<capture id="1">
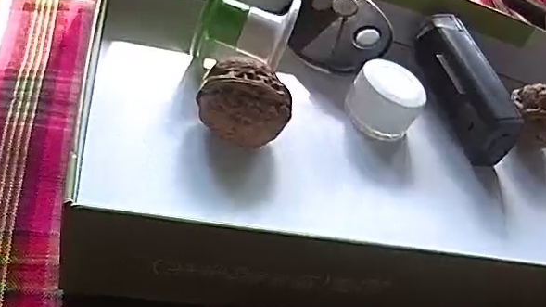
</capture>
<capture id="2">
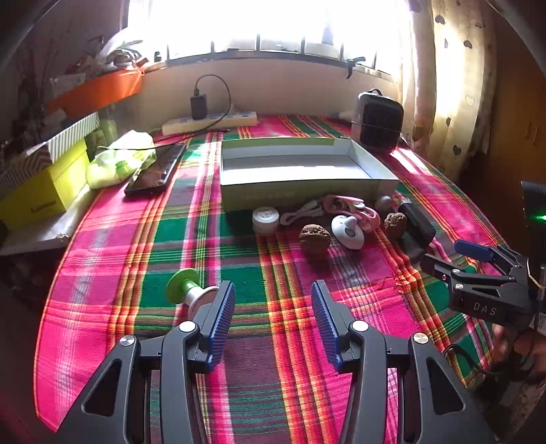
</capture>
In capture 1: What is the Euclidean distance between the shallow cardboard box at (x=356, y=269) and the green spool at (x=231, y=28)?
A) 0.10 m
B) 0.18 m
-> A)
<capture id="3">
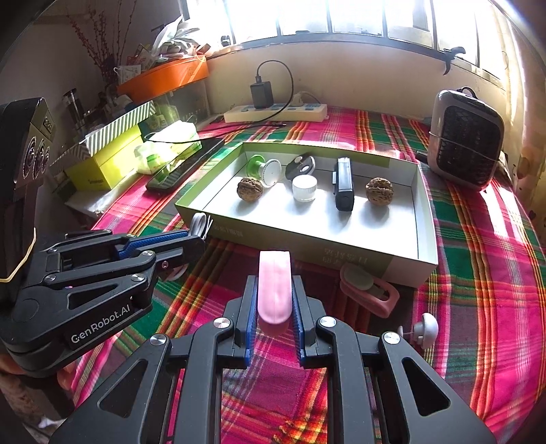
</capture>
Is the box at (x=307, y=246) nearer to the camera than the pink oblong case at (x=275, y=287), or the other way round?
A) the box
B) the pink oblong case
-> B)
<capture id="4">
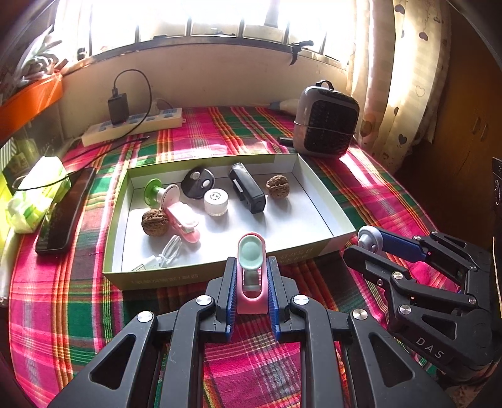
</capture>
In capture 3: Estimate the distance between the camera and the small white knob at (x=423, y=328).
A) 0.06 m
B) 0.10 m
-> B)
